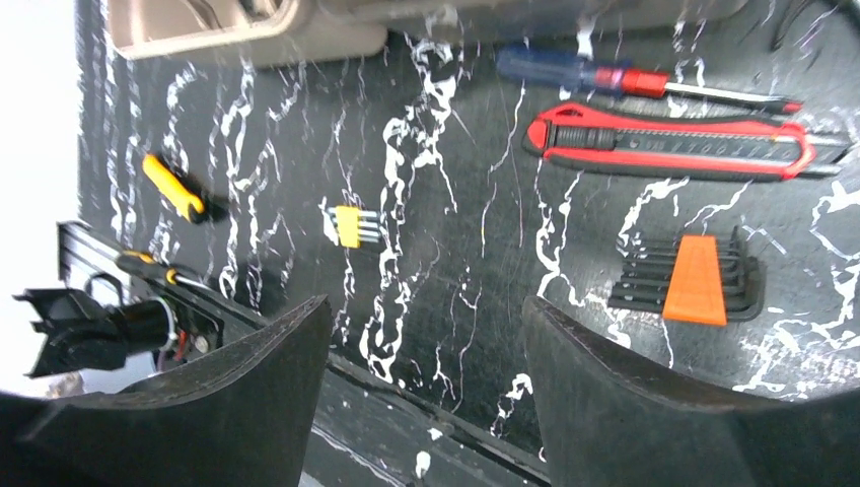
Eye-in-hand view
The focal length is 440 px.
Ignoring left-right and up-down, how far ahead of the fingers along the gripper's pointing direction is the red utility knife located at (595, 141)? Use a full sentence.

The forward distance from the fingertips along the gripper's axis to the red utility knife located at (595, 141) is 126 millimeters.

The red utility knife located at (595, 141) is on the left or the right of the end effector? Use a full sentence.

In the photo, the red utility knife located at (595, 141) is found to the right of the gripper.

